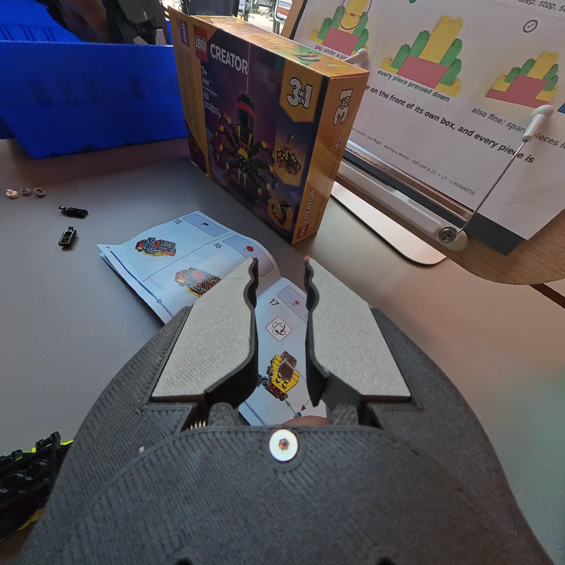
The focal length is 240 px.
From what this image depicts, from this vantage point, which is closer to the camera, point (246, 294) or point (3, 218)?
point (246, 294)

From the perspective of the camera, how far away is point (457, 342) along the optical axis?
0.680 feet

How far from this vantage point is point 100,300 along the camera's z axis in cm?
18.4

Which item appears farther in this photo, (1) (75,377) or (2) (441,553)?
(1) (75,377)

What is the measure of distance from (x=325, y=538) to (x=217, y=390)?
3.8cm

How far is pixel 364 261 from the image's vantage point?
0.827ft

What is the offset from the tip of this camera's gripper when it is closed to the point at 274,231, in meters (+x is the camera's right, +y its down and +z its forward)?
(-0.008, -0.042, 0.106)

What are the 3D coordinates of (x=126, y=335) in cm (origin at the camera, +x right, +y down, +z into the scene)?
(-11.2, 3.8, 17.1)

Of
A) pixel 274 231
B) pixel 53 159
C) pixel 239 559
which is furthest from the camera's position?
pixel 53 159

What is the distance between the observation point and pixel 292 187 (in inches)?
8.11

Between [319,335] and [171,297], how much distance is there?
13.0 centimetres

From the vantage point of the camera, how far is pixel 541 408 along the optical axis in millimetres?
182

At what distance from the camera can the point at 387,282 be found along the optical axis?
0.785ft

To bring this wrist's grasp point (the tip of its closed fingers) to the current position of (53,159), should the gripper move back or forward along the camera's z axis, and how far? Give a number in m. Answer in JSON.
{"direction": "forward", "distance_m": 0.128}

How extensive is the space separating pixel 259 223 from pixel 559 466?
11.91 inches

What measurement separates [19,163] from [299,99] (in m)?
0.326

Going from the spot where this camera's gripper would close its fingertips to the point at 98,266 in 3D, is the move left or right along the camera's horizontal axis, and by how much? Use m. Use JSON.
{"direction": "left", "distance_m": 0.156}

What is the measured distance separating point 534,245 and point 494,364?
0.330 feet

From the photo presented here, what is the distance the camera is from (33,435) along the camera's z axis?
0.131m

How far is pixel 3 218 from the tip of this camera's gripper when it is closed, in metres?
0.267

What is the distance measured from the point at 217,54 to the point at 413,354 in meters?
0.259

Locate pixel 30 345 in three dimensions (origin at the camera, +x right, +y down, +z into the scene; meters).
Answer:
(-0.168, 0.042, 0.158)

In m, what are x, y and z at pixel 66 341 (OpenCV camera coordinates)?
(-0.148, 0.041, 0.162)

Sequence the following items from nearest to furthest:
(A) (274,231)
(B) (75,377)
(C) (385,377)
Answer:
(C) (385,377)
(B) (75,377)
(A) (274,231)

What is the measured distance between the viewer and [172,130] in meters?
0.339

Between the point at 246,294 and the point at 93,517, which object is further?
the point at 246,294

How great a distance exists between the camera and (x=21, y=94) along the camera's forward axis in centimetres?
23.0
